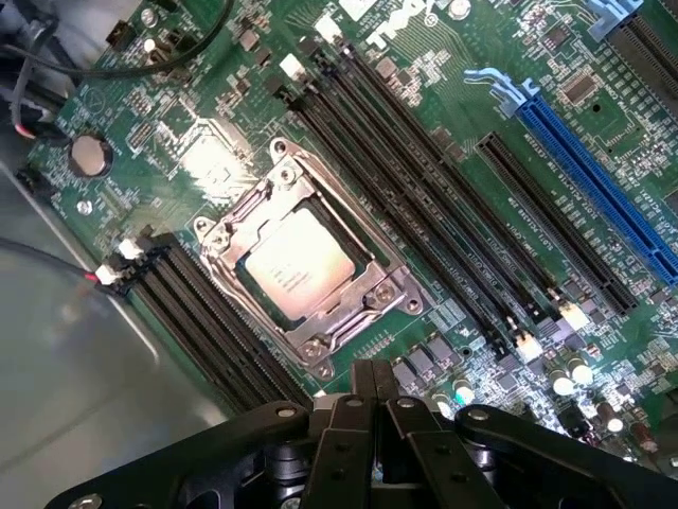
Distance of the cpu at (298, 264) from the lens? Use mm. 192 millimeters
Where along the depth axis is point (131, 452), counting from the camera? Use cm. 17.7 centimeters
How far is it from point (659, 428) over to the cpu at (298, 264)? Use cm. 17.1 centimeters
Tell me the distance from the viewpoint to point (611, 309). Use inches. 6.6 inches
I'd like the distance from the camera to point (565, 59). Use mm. 161 millimeters
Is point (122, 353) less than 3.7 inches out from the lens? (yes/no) No
